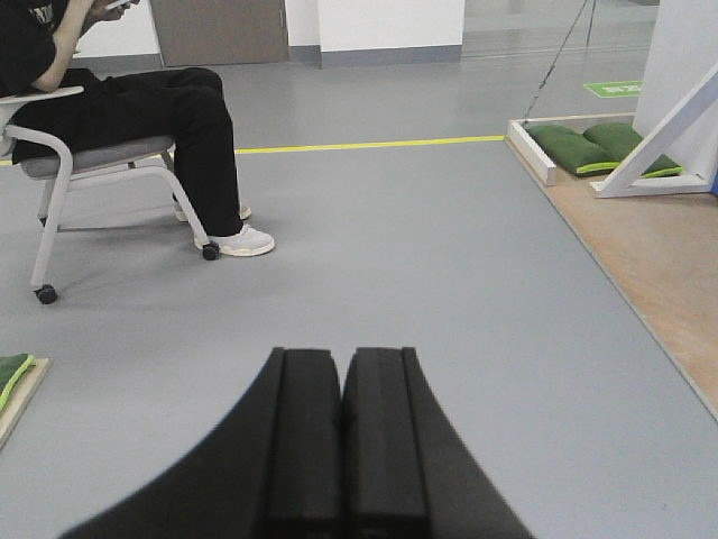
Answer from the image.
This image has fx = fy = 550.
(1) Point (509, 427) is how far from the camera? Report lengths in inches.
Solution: 46.8 in
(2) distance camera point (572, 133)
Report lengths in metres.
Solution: 2.356 m
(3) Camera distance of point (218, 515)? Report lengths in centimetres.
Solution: 8.0 cm
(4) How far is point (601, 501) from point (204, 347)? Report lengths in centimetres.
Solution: 96.2 cm
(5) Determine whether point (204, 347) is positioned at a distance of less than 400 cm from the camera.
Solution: yep
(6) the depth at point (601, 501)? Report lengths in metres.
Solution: 1.036 m
